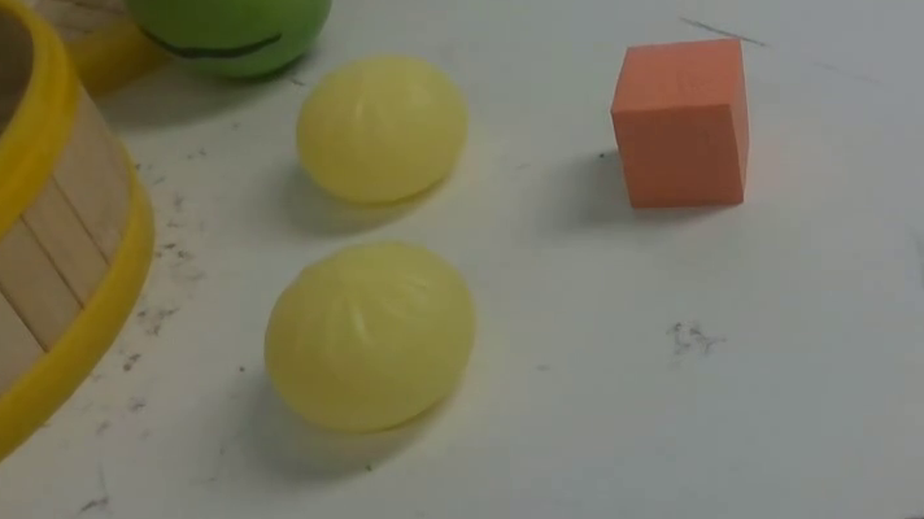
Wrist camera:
Q1. the depth at the pale yellow dome-shaped bun at (373, 312)?
A1. around 11.4 in

Q2. For my lab report, what is the width of the pale yellow dome-shaped bun at (373, 312)?
A2. around 2.1 in

